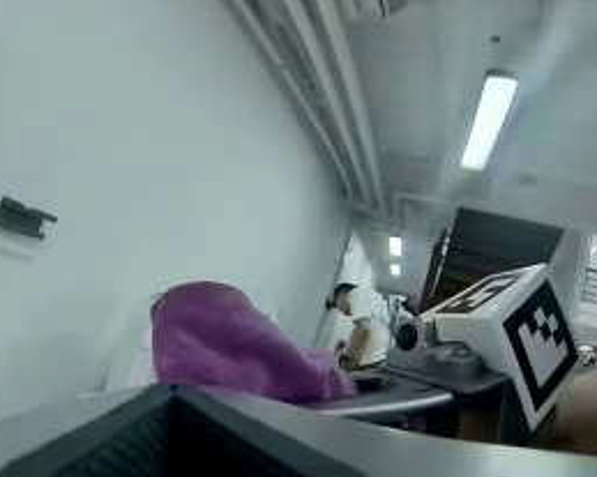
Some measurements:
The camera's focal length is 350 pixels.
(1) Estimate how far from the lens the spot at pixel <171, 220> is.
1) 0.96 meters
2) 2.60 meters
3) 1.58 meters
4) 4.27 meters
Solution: 3)
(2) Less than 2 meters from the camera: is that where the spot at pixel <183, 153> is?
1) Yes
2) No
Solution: 1)
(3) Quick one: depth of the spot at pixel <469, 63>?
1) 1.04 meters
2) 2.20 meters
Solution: 2)
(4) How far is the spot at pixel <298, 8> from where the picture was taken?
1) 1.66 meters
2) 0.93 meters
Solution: 1)
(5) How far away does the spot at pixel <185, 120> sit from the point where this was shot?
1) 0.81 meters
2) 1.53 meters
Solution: 2)
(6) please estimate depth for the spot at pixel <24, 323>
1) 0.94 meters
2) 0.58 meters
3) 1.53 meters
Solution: 1)
